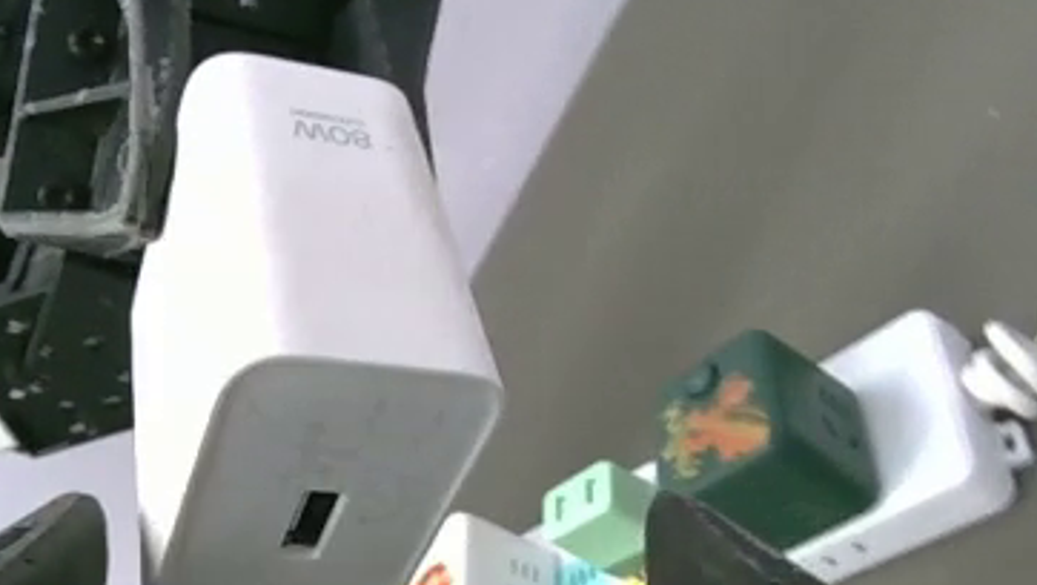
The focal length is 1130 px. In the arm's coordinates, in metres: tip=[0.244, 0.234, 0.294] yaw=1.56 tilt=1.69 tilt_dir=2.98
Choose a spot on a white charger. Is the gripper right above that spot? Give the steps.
White charger: pixel (310, 359)
Where the gripper would land: (375, 514)
Offset right in the image: about 0.028 m (measured in the arm's xy plane; from this camera angle, the point appears left of the landing spot)
Offset up in the image: about -0.019 m (measured in the arm's xy plane; from this camera angle, the point appears above the landing spot)
Image right, in the arm's axes = (cos(yaw), sin(yaw)) = (cos(1.56), sin(1.56)) = (0.011, 1.000)
Image up, in the arm's axes = (-sin(yaw), cos(yaw)) = (-1.000, 0.011)
Move = offset right * image right + offset up * image up = 0.028 * (0.011, 1.000) + (-0.019) * (-1.000, 0.011) = (0.019, 0.028) m
Goal = tip + move = (0.244, 0.234) + (0.019, 0.028) = (0.263, 0.262) m
Distance to move = sqrt(0.019^2 + 0.028^2) = 0.034 m
Lined up (within 0.02 m)? 0.034 >= 0.02, so no
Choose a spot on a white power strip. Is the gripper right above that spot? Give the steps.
White power strip: pixel (949, 460)
Where the gripper would land: (375, 514)
Offset right in the image: about 0.000 m
Offset up in the image: about 0.171 m
Image right, in the arm's axes = (cos(yaw), sin(yaw)) = (cos(1.56), sin(1.56)) = (0.011, 1.000)
Image up, in the arm's axes = (-sin(yaw), cos(yaw)) = (-1.000, 0.011)
Move = offset right * image right + offset up * image up = 0.000 * (0.011, 1.000) + 0.171 * (-1.000, 0.011) = (-0.171, 0.002) m
Goal = tip + move = (0.244, 0.234) + (-0.171, 0.002) = (0.073, 0.236) m
Distance to move = sqrt((-0.171)^2 + 0.002^2) = 0.171 m
Lined up (within 0.02 m)? 0.171 >= 0.02, so no
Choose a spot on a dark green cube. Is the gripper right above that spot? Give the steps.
Dark green cube: pixel (763, 437)
Where the gripper would land: (375, 514)
Offset right in the image: about -0.034 m (measured in the arm's xy plane; from this camera angle, the point appears right of the landing spot)
Offset up in the image: about 0.173 m
Image right, in the arm's axes = (cos(yaw), sin(yaw)) = (cos(1.56), sin(1.56)) = (0.011, 1.000)
Image up, in the arm's axes = (-sin(yaw), cos(yaw)) = (-1.000, 0.011)
Move = offset right * image right + offset up * image up = -0.034 * (0.011, 1.000) + 0.173 * (-1.000, 0.011) = (-0.173, -0.032) m
Goal = tip + move = (0.244, 0.234) + (-0.173, -0.032) = (0.071, 0.202) m
Distance to move = sqrt((-0.173)^2 + (-0.032)^2) = 0.176 m
Lined up (within 0.02 m)? 0.176 >= 0.02, so no
